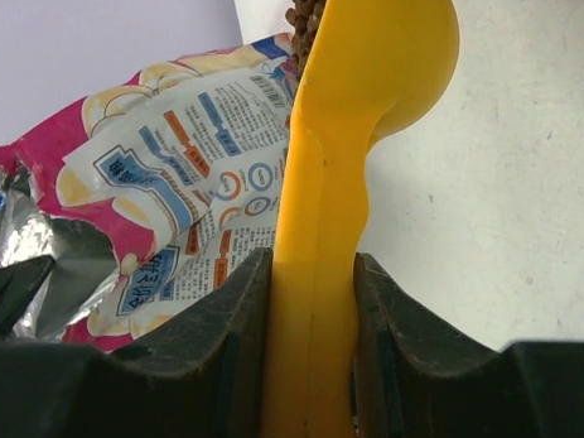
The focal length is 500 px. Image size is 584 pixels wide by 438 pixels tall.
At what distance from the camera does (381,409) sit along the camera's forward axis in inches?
2.98

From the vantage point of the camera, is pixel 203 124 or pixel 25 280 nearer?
pixel 203 124

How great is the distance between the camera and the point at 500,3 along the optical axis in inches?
8.26

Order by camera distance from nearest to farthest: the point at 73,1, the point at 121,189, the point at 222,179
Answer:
the point at 121,189
the point at 222,179
the point at 73,1

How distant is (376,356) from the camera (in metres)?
0.082

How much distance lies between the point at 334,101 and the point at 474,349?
7.6cm

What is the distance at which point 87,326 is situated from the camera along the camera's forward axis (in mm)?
404

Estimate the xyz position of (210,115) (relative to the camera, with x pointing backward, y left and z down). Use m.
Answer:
(-0.415, 0.068, -0.086)

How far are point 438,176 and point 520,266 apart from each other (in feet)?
0.263

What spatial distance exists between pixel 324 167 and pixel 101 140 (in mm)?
301

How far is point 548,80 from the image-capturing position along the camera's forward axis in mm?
195

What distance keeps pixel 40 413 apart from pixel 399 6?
129mm

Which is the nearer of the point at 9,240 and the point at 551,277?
the point at 551,277

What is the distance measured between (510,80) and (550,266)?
88 millimetres

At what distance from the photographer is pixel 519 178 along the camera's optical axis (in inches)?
9.00

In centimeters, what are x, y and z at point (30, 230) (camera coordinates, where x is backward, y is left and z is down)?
(-43.8, 22.4, 0.9)

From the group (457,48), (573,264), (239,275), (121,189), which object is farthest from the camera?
(121,189)

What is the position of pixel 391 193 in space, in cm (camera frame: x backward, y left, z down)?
(-37.6, -7.6, -1.9)

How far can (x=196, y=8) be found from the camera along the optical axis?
31.92 inches

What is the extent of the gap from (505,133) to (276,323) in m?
0.168

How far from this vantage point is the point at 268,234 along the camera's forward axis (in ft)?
1.489

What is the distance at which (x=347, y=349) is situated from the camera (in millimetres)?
115

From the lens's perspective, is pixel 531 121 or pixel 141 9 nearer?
pixel 531 121
